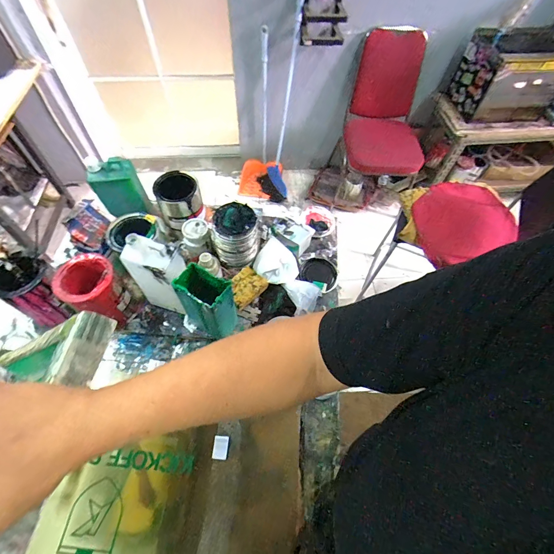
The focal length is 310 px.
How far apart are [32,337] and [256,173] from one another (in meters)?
1.74

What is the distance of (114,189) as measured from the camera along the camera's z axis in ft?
2.34

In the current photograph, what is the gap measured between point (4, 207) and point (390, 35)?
2147 millimetres

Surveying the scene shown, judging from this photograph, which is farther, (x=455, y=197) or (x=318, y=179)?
(x=318, y=179)

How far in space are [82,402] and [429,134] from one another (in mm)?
2055

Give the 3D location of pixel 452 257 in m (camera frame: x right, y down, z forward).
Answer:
(0.645, -0.071, 1.135)

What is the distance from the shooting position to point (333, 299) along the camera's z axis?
0.79 metres

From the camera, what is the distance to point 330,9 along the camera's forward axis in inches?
57.40

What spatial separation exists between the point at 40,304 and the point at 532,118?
233.6 centimetres

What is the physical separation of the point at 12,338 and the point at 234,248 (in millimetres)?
537

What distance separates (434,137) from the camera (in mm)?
1779

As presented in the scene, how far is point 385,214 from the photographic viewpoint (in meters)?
2.06

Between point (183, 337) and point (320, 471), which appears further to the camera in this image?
point (183, 337)

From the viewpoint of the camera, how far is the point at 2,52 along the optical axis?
1.44 metres

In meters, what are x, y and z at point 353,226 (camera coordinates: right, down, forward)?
(0.505, -0.333, 2.056)

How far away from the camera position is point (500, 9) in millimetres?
1368

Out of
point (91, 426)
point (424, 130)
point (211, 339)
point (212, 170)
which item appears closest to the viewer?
point (91, 426)

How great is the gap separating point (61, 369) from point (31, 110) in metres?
1.99

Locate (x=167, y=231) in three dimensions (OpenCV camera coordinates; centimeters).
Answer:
(-28.5, -11.9, 80.6)

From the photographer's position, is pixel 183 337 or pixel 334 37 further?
pixel 334 37

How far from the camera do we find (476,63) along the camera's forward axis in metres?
1.57

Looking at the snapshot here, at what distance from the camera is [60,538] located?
530 mm

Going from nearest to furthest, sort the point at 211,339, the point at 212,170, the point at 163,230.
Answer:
1. the point at 211,339
2. the point at 163,230
3. the point at 212,170
